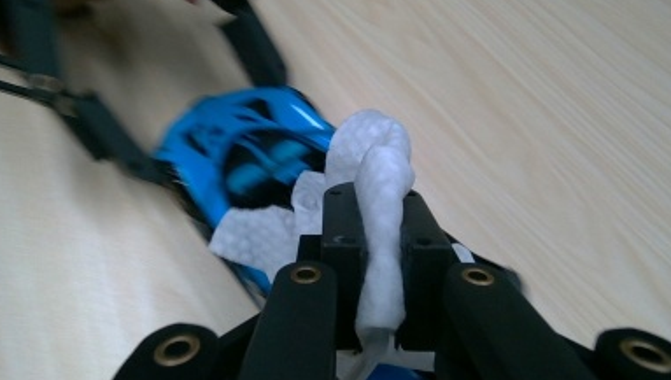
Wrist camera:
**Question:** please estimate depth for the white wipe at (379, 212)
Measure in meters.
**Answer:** About 0.078 m.

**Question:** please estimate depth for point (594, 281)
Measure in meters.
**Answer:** About 0.166 m.

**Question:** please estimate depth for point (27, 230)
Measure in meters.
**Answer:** About 0.139 m.

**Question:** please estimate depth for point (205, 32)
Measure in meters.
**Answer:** About 0.208 m.

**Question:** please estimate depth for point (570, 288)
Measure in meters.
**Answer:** About 0.163 m.

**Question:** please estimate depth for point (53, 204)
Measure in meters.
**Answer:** About 0.146 m.

